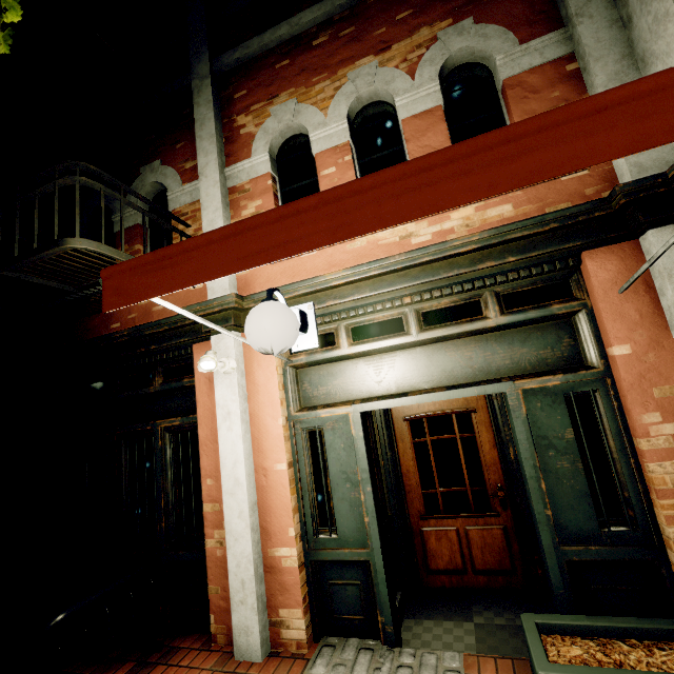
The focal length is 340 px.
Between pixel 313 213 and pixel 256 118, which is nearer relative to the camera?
pixel 313 213

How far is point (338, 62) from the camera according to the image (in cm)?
385

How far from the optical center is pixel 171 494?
4.02 m

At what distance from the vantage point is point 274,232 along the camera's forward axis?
1.45 meters

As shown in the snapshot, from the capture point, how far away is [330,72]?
387 cm

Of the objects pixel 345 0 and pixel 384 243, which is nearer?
pixel 384 243

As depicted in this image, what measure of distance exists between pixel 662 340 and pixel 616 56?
2348 mm

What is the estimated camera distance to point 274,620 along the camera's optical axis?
10.5ft

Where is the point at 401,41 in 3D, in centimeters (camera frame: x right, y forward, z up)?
(70, 362, 317)

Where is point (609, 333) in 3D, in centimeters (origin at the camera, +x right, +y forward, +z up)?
(214, 265, 3)

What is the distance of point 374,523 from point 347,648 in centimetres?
109

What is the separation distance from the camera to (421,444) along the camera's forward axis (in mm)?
4227

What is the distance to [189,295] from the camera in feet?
13.5

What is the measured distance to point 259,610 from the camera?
10.3ft

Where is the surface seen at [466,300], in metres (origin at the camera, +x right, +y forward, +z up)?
(1.22, 3.20, 0.34)

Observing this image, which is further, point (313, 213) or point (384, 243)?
point (384, 243)

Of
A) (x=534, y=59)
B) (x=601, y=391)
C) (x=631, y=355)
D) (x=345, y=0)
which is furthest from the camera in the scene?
(x=345, y=0)

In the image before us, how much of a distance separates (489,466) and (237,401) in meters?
2.95

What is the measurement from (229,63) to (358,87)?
75.5 inches

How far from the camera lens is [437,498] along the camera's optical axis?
13.4 feet

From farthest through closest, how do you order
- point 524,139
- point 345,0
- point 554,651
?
point 345,0 > point 554,651 > point 524,139

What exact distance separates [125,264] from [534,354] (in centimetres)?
314

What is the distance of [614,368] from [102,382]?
5767 millimetres
